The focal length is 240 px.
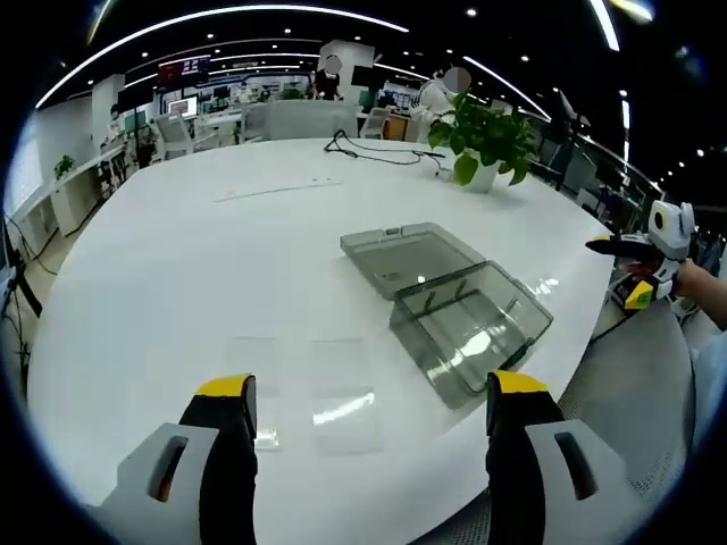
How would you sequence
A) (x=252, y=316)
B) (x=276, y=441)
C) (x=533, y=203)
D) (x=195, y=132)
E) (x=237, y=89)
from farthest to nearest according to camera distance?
1. (x=237, y=89)
2. (x=195, y=132)
3. (x=533, y=203)
4. (x=252, y=316)
5. (x=276, y=441)

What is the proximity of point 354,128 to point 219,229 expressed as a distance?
3.337 ft

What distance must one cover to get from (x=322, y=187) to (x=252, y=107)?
7.402 ft

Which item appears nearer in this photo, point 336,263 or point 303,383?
point 303,383

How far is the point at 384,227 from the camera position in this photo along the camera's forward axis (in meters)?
0.389

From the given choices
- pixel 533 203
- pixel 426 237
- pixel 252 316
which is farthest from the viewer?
pixel 533 203

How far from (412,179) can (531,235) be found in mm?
349

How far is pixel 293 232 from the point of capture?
1.119 ft

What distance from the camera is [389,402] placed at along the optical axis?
6.91 inches

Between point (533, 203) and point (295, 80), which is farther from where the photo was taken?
point (295, 80)

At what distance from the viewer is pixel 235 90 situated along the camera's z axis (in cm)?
381.3

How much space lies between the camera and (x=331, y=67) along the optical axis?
2.740m

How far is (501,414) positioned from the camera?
0.071 m

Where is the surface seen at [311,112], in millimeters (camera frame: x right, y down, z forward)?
(-276, -761, 946)

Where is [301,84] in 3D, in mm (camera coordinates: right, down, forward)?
(-1597, -4406, 4215)

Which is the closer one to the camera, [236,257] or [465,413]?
[465,413]

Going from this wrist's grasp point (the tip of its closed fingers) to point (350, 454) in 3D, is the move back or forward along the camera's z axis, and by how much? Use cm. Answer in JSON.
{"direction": "forward", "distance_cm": 2.2}

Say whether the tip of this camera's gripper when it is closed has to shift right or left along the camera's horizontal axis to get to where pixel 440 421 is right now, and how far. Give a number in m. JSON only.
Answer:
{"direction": "right", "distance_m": 0.056}

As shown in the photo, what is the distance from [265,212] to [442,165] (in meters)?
0.727

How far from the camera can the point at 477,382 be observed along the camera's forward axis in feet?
0.640

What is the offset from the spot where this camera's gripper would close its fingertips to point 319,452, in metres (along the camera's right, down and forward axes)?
(-0.040, 0.074, 0.020)

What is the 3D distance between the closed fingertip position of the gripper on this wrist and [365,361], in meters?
0.091

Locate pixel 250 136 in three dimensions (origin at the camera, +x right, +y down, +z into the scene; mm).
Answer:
(-1244, -1408, 1997)

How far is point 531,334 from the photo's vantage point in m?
0.233

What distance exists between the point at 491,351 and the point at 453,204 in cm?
39.1

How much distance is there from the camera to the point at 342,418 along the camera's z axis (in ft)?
0.525

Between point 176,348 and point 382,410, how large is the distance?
20.2 centimetres
